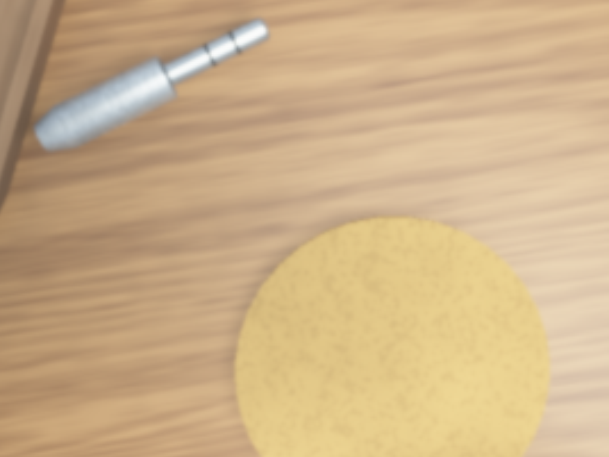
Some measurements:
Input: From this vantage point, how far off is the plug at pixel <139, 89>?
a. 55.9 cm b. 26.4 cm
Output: b
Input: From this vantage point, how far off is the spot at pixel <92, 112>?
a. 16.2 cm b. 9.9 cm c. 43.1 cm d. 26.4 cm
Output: d
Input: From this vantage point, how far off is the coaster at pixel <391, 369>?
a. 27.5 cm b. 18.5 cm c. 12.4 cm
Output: a
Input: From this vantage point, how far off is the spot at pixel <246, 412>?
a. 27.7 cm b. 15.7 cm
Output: a
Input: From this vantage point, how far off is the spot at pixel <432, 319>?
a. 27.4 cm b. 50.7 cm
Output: a
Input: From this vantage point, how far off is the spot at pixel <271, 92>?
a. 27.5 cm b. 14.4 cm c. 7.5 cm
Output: a
